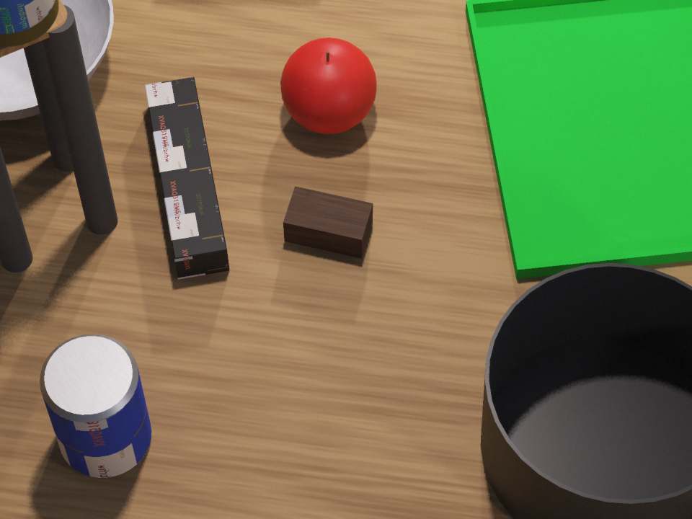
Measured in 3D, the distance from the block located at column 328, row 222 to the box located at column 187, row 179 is 0.13 m.
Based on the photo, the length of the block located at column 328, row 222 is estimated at 0.07 m.
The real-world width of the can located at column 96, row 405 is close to 0.07 m.
